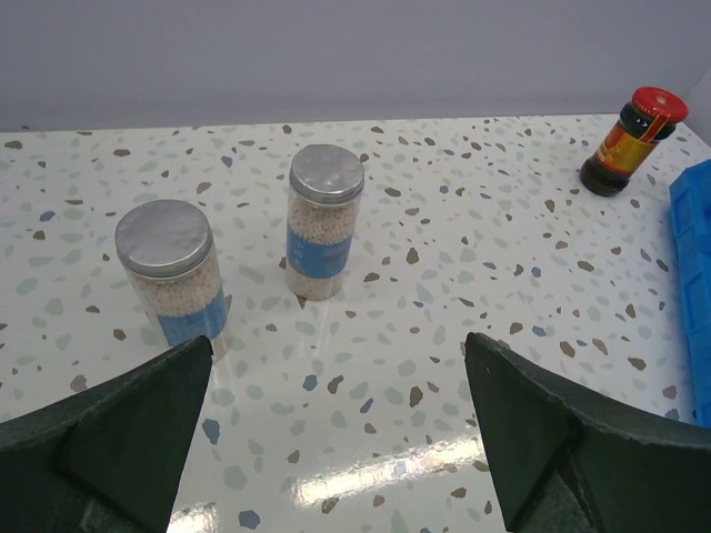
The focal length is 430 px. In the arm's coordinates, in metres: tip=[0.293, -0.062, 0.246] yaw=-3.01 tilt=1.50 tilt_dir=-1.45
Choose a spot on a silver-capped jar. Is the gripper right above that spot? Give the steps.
Silver-capped jar: pixel (327, 177)
Where the gripper would land: (307, 488)
Gap right in the image ≈ -0.005 m, after correcting for the viewing angle (in raw pixels, the point is right of the landing spot)
Gap up in the image ≈ 0.185 m
Image right, in the arm's axes = (cos(yaw), sin(yaw)) = (cos(-3.01), sin(-3.01)) = (-0.991, -0.131)
Image up, in the arm's axes = (-sin(yaw), cos(yaw)) = (0.131, -0.991)
Move = gap right · image right + gap up · image up = -0.005 · (-0.991, -0.131) + 0.185 · (0.131, -0.991) = (0.029, -0.183) m
Target = tip + move = (0.293, -0.062) + (0.029, -0.183) = (0.322, -0.245) m
Distance to move = √(0.029² + (-0.183)²) = 0.185 m
Lined up (within 0.02 m)? 0.185 ≥ 0.02, so no
